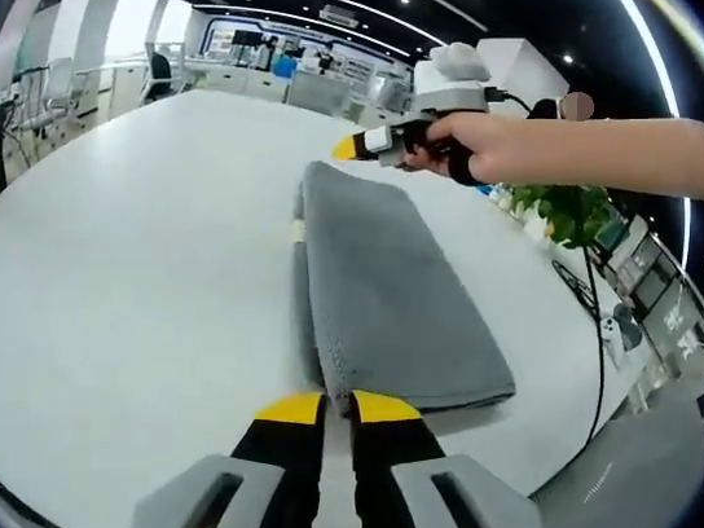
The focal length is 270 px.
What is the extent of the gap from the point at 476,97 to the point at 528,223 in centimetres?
76.7

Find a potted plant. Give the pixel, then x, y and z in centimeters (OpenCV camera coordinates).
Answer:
(563, 214), at (61.1, -14.6, 60.8)

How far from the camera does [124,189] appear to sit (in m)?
0.225

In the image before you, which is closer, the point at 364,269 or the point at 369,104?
the point at 364,269

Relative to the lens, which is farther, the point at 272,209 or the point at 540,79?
the point at 540,79

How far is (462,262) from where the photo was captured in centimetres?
38.2

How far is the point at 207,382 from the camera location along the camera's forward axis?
134mm

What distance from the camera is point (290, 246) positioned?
0.259m

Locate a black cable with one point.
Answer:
[601,355]

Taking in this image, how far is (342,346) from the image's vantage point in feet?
0.541

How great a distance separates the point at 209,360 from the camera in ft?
0.475

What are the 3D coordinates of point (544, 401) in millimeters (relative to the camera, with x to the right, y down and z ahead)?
(211, 149, 216)

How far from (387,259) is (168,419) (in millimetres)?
227

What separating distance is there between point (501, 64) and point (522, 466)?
4.024 meters

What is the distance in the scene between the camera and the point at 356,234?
11.12 inches

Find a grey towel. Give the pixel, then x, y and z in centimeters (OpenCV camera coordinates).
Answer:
(390, 291), at (3.2, 2.3, 22.8)

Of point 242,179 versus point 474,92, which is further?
point 242,179

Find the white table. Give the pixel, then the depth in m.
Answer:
(114,251), 0.166 m

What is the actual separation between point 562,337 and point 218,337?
0.475 metres

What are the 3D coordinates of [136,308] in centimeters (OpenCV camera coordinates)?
(-14.8, 3.0, 14.4)

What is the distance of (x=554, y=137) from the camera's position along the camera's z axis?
0.468 ft
